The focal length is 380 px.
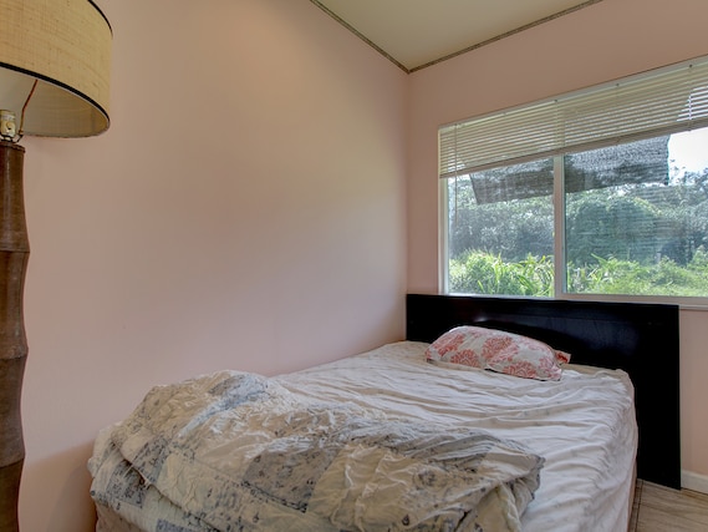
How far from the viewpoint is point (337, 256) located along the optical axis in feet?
7.58

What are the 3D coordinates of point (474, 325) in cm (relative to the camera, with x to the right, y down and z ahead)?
(80, 40, 252)

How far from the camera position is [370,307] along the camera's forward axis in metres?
2.59

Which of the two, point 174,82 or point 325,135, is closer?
point 174,82

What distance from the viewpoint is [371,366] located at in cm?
204

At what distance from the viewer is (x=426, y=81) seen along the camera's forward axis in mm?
2903

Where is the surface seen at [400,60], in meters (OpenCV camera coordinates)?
(0.35, -1.55, 2.85)

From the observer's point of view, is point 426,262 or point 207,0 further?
point 426,262

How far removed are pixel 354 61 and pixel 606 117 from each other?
61.8 inches

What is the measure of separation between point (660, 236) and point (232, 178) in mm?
2268

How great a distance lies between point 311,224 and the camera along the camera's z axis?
2129mm

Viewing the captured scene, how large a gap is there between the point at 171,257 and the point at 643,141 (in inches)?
99.2

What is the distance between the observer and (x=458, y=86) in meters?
2.73

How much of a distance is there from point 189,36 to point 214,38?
0.13 m

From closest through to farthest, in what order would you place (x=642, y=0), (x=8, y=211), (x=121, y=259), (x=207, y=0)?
(x=8, y=211)
(x=121, y=259)
(x=207, y=0)
(x=642, y=0)

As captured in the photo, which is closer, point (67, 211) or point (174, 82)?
point (67, 211)

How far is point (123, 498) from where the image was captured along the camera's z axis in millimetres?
967

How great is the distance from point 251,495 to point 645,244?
2.34 meters

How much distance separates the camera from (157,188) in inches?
57.6

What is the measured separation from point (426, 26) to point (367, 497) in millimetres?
2684

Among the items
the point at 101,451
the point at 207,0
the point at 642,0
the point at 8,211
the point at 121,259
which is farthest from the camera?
the point at 642,0

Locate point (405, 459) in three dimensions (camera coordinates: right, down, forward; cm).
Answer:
(10, 38, 74)

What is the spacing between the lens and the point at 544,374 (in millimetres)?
1857
